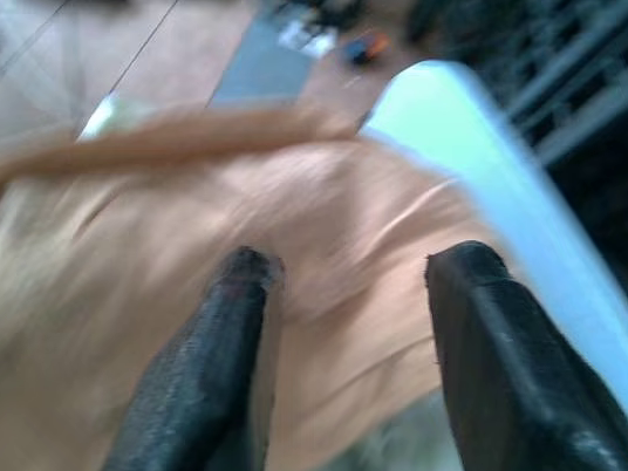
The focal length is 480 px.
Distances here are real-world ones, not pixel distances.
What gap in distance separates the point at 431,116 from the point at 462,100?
0.027 meters

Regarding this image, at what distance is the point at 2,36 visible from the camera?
37.29 inches

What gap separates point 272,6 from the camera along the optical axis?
4.082ft

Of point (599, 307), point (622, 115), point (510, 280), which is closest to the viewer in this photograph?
point (510, 280)

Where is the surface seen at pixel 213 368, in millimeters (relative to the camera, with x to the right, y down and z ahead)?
(-13, 17, 61)

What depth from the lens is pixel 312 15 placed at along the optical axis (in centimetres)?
128.2

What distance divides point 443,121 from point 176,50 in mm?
890

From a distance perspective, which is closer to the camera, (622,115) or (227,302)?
(227,302)

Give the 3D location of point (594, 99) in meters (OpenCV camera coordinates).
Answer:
(0.545, -0.265, 0.912)

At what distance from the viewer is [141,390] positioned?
0.205ft

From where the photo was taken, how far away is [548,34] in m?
1.087

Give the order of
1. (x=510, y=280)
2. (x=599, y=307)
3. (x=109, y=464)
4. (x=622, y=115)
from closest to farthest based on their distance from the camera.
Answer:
1. (x=109, y=464)
2. (x=510, y=280)
3. (x=599, y=307)
4. (x=622, y=115)

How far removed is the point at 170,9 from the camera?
112.5cm

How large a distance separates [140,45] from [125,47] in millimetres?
32

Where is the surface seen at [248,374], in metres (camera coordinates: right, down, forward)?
(-0.009, 0.018, 0.063)

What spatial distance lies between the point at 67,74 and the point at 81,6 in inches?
7.93

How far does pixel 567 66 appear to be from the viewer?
3.327 ft

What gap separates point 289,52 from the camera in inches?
46.62

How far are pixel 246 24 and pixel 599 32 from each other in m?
0.793

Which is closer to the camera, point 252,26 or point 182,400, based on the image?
point 182,400

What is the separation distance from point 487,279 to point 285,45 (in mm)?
1223

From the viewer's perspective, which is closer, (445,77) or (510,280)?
(510,280)

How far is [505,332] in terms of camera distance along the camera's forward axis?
65mm
